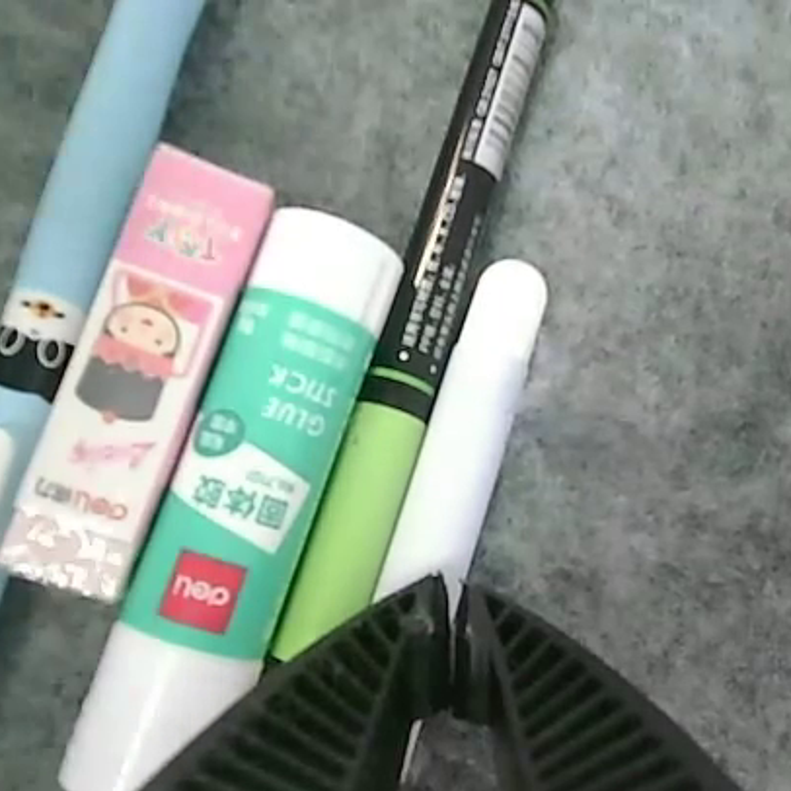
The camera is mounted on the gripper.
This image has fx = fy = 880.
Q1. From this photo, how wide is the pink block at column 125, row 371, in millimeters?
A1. Approximately 17 millimeters.

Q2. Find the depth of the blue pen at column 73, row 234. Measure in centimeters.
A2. Approximately 12.2 centimeters.

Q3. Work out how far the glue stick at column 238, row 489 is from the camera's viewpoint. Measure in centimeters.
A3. Approximately 11.6 centimeters.

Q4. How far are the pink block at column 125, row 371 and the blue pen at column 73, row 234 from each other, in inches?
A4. Approximately 0.9 inches.

